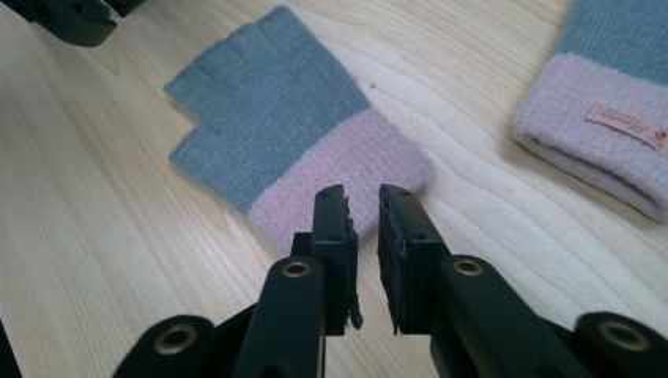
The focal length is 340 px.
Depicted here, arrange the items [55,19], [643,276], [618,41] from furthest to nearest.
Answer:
1. [618,41]
2. [643,276]
3. [55,19]

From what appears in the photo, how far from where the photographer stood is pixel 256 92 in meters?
0.191

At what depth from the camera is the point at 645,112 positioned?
15.0 centimetres

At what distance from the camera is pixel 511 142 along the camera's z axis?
172mm

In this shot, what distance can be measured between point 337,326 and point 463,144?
13.1cm

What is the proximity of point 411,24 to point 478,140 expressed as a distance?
84 mm

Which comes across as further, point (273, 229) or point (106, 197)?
point (106, 197)

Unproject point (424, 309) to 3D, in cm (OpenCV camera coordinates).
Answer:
(2.1, 2.7, 7.6)

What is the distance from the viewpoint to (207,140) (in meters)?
0.187

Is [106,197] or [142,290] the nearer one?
[142,290]

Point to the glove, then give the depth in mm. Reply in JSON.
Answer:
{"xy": [274, 134], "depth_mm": 177}

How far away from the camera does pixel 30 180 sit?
0.673 ft

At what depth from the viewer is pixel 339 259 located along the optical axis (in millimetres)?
74

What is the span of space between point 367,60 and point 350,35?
22mm

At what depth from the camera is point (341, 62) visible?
20.2 centimetres

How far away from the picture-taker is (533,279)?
0.150 metres

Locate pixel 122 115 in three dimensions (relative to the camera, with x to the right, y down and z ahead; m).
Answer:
(-0.131, -0.046, 0.212)

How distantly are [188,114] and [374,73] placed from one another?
113 millimetres
